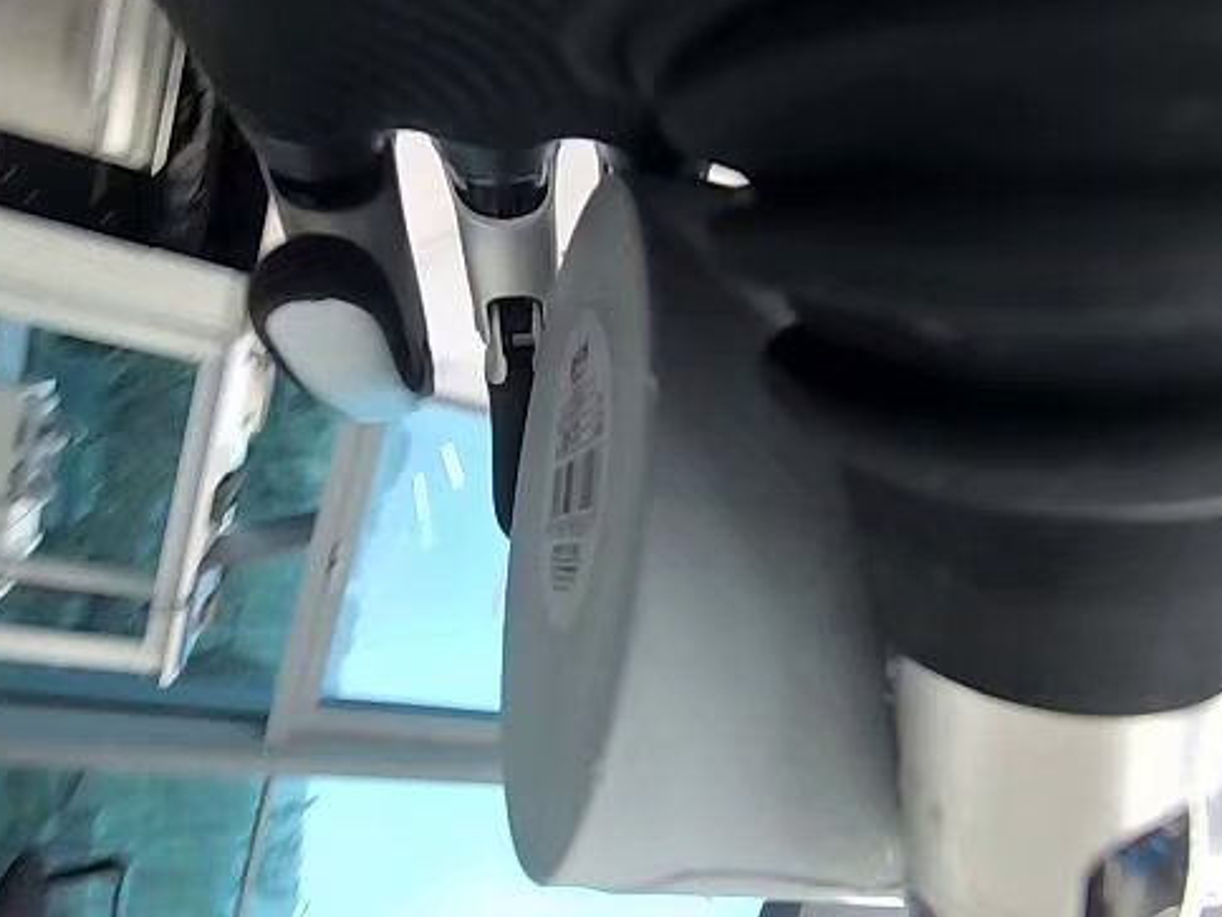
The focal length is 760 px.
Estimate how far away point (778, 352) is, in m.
0.069
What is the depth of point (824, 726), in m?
0.072
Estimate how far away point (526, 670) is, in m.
0.097
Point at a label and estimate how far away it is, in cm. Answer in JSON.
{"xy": [579, 473], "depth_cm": 8.9}
